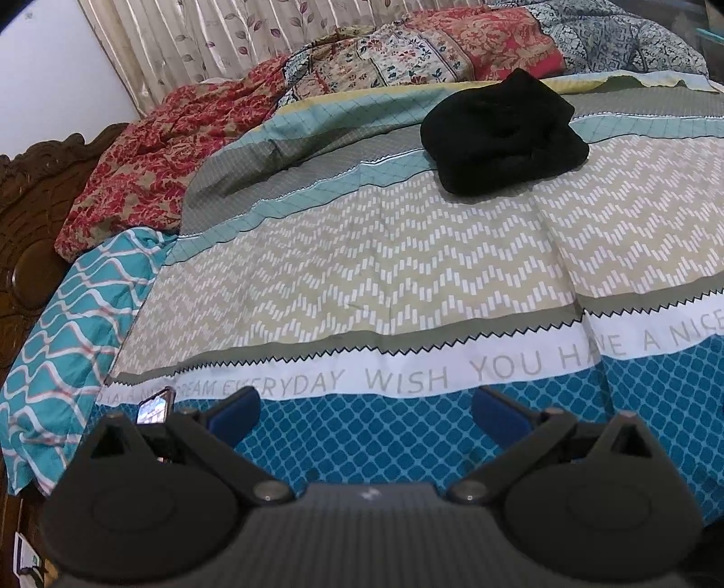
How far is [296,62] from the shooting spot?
729 millimetres

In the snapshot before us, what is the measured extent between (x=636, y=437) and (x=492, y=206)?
1.061 ft

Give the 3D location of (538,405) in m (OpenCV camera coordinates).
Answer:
(0.112, 0.064, 0.201)

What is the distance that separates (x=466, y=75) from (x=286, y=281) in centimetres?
52.1

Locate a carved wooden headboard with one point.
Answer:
(22, 217)

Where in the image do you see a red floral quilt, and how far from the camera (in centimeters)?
[150, 167], 69.7 centimeters

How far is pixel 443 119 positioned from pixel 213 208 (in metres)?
0.517

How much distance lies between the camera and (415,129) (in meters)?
0.543

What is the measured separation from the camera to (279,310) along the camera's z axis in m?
0.357

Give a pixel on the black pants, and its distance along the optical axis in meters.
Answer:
(500, 134), 0.346 meters

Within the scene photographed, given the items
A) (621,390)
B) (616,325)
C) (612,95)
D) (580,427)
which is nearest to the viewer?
(580,427)

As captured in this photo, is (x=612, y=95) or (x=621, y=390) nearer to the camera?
(x=621, y=390)

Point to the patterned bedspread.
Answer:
(362, 271)

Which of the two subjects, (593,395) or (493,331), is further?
(493,331)

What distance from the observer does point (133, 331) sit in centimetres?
50.1

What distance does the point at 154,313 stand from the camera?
0.502m

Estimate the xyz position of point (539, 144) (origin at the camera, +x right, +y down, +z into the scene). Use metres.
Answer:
(0.195, -0.194, 0.322)

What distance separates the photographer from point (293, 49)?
952 mm

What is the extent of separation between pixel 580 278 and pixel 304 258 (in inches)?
12.07

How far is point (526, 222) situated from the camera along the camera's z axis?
1.031 feet

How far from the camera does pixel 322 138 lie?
61.5cm

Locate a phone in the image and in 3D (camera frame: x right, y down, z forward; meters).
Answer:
(156, 400), at (-0.270, 0.112, 0.352)
